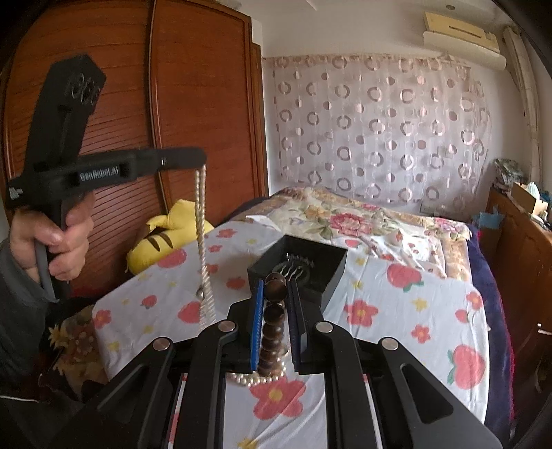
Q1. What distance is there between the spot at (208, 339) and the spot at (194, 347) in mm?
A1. 6

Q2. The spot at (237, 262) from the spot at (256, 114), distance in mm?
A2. 1209

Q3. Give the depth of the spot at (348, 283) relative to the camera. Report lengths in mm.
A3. 362

